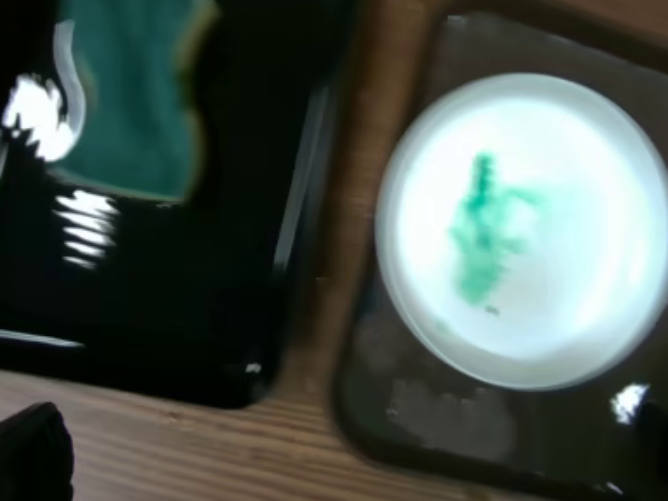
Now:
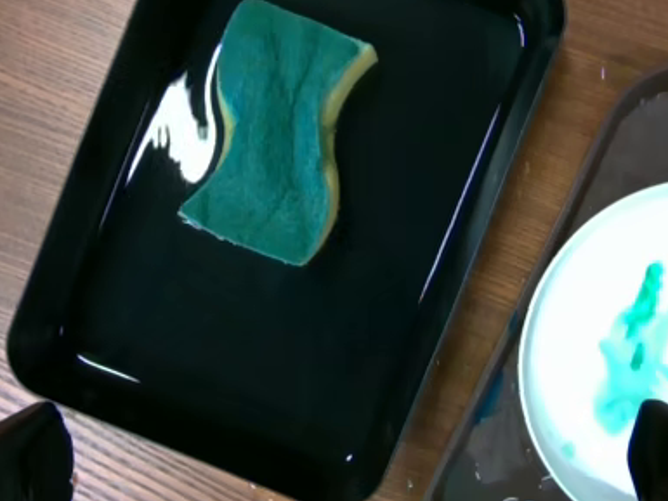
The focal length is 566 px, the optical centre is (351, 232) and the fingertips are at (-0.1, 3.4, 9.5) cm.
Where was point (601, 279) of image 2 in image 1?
[440, 176]
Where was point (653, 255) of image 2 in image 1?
[481, 148]
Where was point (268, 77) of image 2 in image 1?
[114, 35]
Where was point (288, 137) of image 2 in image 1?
[142, 87]
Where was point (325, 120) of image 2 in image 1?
[175, 67]
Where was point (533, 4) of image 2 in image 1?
out of view
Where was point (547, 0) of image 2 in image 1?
out of view
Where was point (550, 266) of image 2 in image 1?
[394, 167]
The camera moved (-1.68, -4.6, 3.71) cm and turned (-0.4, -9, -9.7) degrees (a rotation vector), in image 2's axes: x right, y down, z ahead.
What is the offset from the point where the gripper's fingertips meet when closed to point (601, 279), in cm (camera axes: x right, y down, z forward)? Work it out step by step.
In image 1: (440, 176)
Lens distortion: small
With the camera's turn undone = (440, 176) rotated by (0.4, 9, 9.7) degrees = (543, 194)
Parallax in y = 194 - 279 = -85 px
Pixels from centre = 194 - 232 = -38 px
Depth = (focal length × move down - pixels from centre × move ahead) / parallax = (566 × (-4.6) - (-38) × 3.71) / (-85) = (-2603.6 - (-140.98)) / (-85) = -2462.62 / (-85) = 29.0 cm
Right of the camera = (x - centre x) × depth / focal length = (601 - 351) × 29.0 / 566 = 12.8 cm
Down from the camera = (y - centre y) × depth / focal length = (279 - 232) × 29.0 / 566 = 2.4 cm
Offset = (right, down, depth) - fingertips = (12.8, 2.4, 29.0) - (-0.1, 3.4, 9.5) = (12.9, -1.0, 19.5) cm
Would closing now pinch that exact spot? no
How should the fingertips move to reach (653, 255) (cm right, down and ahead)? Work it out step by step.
In image 1: (481, 148)
Lens distortion: small
With the camera's turn undone = (481, 148) rotated by (0.4, 9, 9.7) degrees = (592, 172)
Parallax in y = 172 - 255 = -83 px
Pixels from centre = 172 - 232 = -60 px
Depth = (focal length × move down - pixels from centre × move ahead) / parallax = (566 × (-4.6) - (-60) × 3.71) / (-83) = (-2603.6 - (-222.6)) / (-83) = -2381 / (-83) = 28.7 cm
Right of the camera = (x - centre x) × depth / focal length = (653 - 351) × 28.7 / 566 = 15.3 cm
Down from the camera = (y - centre y) × depth / focal length = (255 - 232) × 28.7 / 566 = 1.2 cm
Offset = (right, down, depth) - fingertips = (15.3, 1.2, 28.7) - (-0.1, 3.4, 9.5) = (15.4, -2.2, 19.2) cm
Would closing now pinch that exact spot? no
